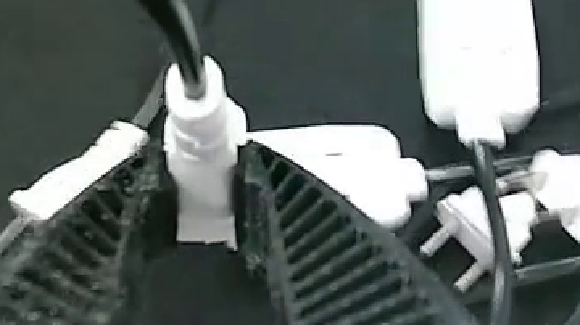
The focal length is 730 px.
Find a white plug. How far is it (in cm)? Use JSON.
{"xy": [476, 15], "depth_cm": 21.5}
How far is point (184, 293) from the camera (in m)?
0.198
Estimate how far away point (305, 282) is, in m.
0.097
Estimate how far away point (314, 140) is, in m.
0.197
